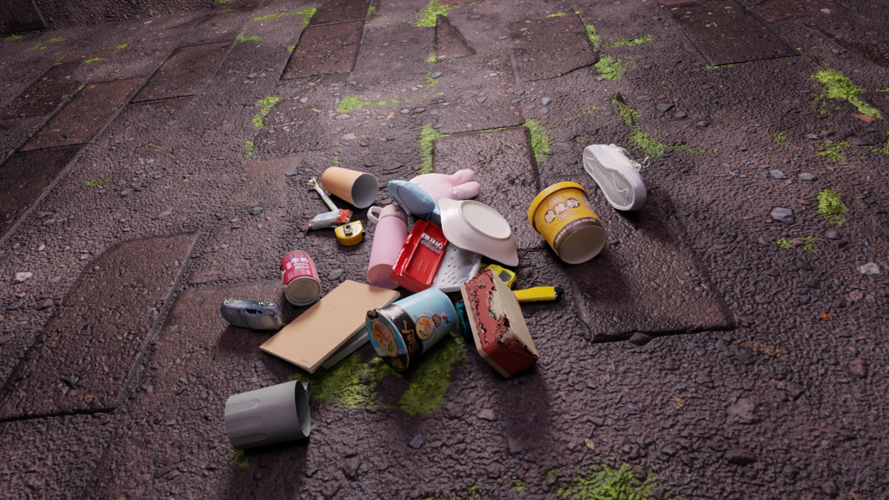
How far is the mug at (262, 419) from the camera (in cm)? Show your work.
Edge pixels: (224, 422), (310, 407)
Physical span ≈ 13.0 cm
Span in the image = √((310 − 224)² + (422 − 407)²) = 87 px
Focal length ≈ 640 px
Distance from the camera = focal length × physical span / span in the image = 640 × 13.0 / 87 = 95.6 cm
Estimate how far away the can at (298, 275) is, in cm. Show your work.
Edge pixels: (300, 250), (300, 306)
Physical span ≈ 10.4 cm
Span in the image = 306 − 250 = 56 px
Distance from the camera = focal length × physical span / span in the image = 640 × 10.4 / 56 = 118.9 cm
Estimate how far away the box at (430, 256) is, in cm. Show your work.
Edge pixels: (407, 235), (474, 275)
Physical span ≈ 14.3 cm
Span in the image = √((474 − 407)² + (275 − 235)²) = 78 px
Distance from the camera = focal length × physical span / span in the image = 640 × 14.3 / 78 = 117.3 cm
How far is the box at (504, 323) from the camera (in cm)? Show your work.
Edge pixels: (478, 273), (516, 373)
Physical span ≈ 16.8 cm
Span in the image = √((516 − 478)² + (373 − 273)²) = 107 px
Distance from the camera = focal length × physical span / span in the image = 640 × 16.8 / 107 = 100.5 cm
